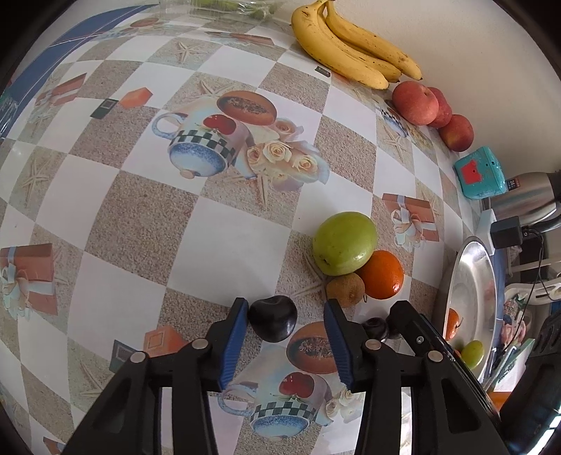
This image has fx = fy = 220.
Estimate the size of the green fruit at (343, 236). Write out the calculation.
Real span ≈ 3.8 cm
Endpoints: (339, 213), (350, 272)
Span in pixels = √((350 - 339)² + (272 - 213)²) = 60 px
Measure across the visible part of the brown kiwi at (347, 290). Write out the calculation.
Real span ≈ 2.6 cm
Endpoints: (326, 296), (364, 286)
Span in pixels = √((364 - 326)² + (296 - 286)²) = 39 px
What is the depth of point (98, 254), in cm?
9.9
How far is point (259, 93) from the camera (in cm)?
15.9
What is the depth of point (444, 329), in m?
0.15
